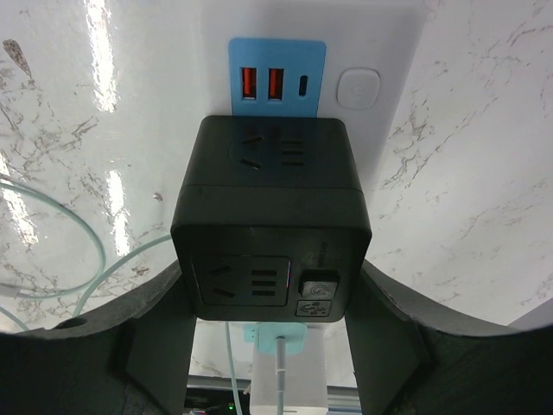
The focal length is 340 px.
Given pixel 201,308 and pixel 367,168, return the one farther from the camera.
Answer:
pixel 367,168
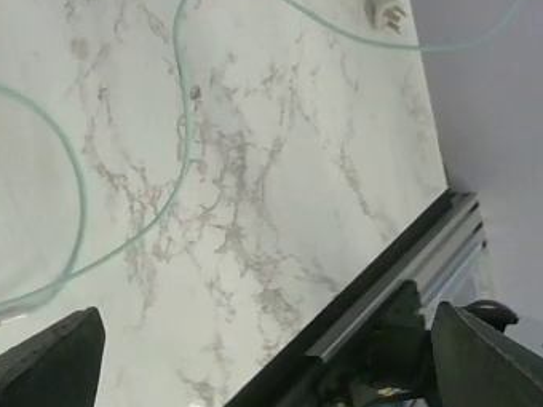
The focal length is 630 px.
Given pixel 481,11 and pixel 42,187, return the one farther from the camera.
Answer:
pixel 481,11
